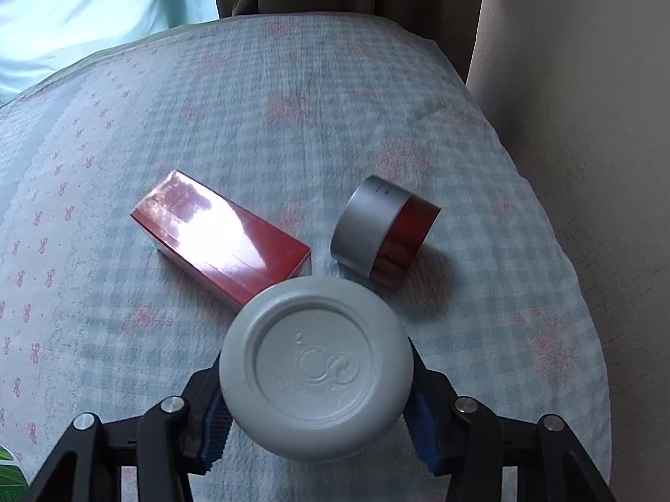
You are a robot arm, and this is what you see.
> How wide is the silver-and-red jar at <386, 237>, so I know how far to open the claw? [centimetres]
4.2 centimetres
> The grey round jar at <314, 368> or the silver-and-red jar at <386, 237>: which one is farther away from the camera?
the silver-and-red jar
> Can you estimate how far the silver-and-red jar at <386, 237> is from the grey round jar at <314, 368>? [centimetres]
8.1 centimetres
